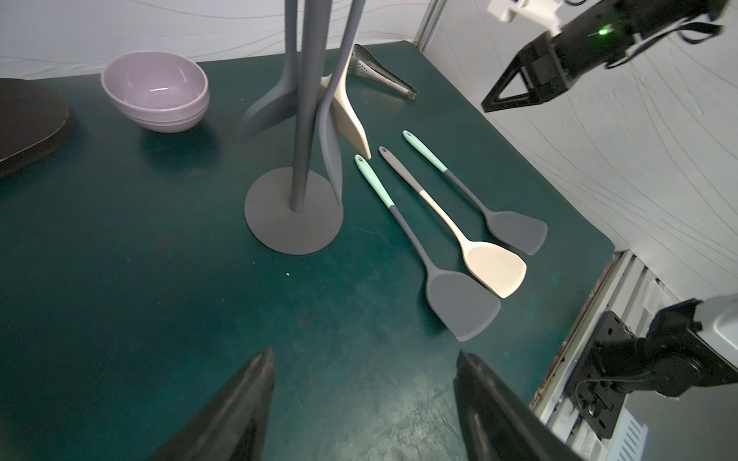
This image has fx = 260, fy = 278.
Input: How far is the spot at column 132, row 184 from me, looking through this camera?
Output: approx. 12.8 inches
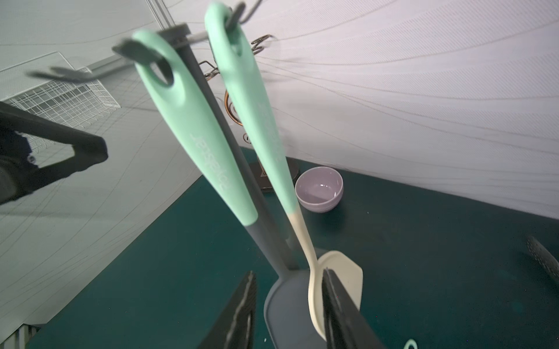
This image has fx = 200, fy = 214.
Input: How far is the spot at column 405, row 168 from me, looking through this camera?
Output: approx. 18.9 inches
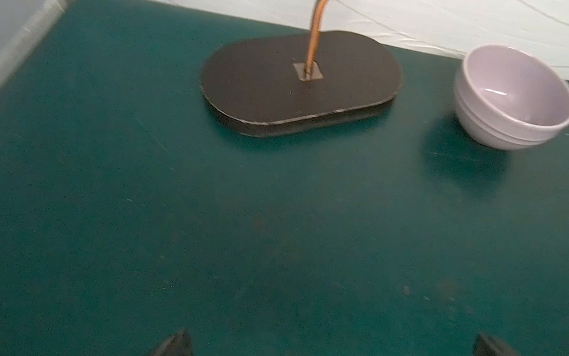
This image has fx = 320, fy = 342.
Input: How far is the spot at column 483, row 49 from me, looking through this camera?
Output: approx. 12.2 inches
